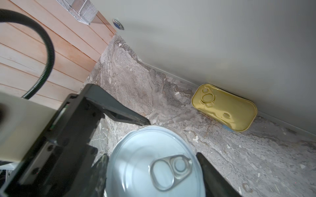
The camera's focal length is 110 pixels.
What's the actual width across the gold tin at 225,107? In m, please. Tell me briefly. Something like 0.054 m.
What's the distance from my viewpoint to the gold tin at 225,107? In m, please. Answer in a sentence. It's 0.202 m away.
